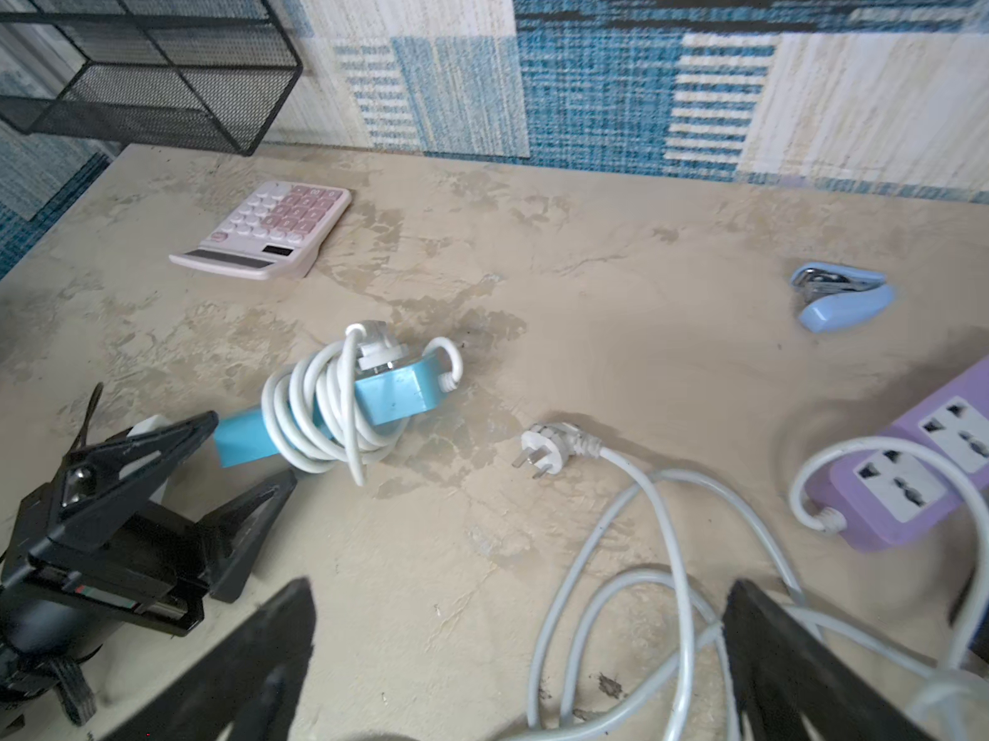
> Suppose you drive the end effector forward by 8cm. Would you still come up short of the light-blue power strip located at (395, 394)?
Yes
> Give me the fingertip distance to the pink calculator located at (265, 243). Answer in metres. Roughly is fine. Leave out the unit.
0.45
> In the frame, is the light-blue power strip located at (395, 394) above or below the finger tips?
Above
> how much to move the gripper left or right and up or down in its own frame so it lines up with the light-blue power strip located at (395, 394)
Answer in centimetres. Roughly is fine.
left 9, down 5
